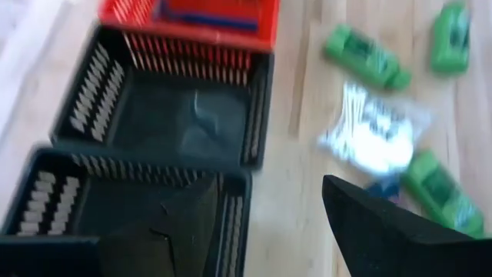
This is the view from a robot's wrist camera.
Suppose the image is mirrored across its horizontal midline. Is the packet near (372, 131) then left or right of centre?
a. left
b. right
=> b
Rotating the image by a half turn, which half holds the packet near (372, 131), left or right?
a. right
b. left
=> b
